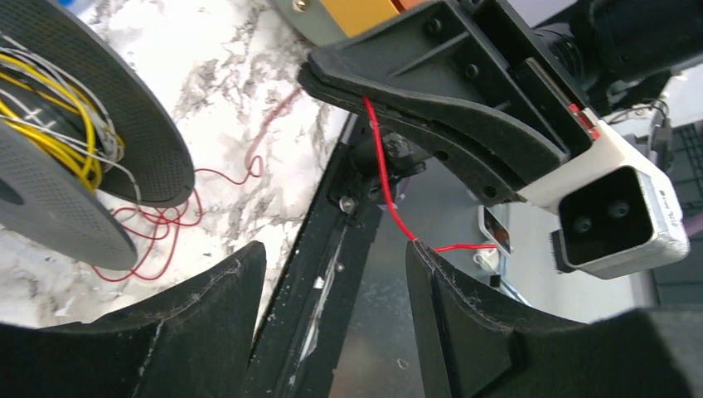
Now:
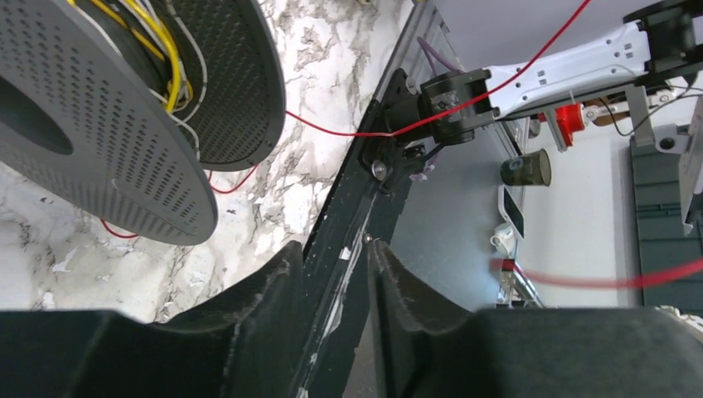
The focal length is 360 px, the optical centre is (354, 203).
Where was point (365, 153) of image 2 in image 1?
[332, 191]
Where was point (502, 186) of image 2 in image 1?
[482, 206]
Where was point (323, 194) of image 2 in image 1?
[294, 231]
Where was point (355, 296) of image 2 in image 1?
[330, 321]
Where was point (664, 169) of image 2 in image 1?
hidden
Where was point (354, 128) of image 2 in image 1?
[321, 170]
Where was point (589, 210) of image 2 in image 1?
hidden
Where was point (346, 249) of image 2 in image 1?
[320, 278]
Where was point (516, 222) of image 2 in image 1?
[500, 239]
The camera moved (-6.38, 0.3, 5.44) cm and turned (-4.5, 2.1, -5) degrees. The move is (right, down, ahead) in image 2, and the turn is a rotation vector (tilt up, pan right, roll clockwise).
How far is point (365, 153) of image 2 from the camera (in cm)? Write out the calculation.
In image 1: (332, 191)
Lens distortion: small
With the camera's turn undone = (332, 191) rotated by (4.5, -2.1, 5) degrees = (321, 160)
Shift in x = 321 - 365 = -44 px
Pixels from centre = 321 - 354 = -33 px
Depth = (focal length × move right - pixels from centre × move ahead) / shift = (360 × (-6.38) - (-33) × 5.44) / (-44) = (-2296.8 - (-179.52)) / (-44) = -2117.28 / (-44) = 48.1 cm
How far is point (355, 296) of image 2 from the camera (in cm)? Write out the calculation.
In image 1: (330, 321)
Lens distortion: small
With the camera's turn undone = (330, 321) rotated by (4.5, -2.1, 5) degrees = (309, 288)
Shift in x = 309 - 355 = -46 px
Pixels from centre = 309 - 354 = -45 px
Depth = (focal length × move right - pixels from centre × move ahead) / shift = (360 × (-6.38) - (-45) × 5.44) / (-46) = (-2296.8 - (-244.8)) / (-46) = -2052 / (-46) = 44.6 cm
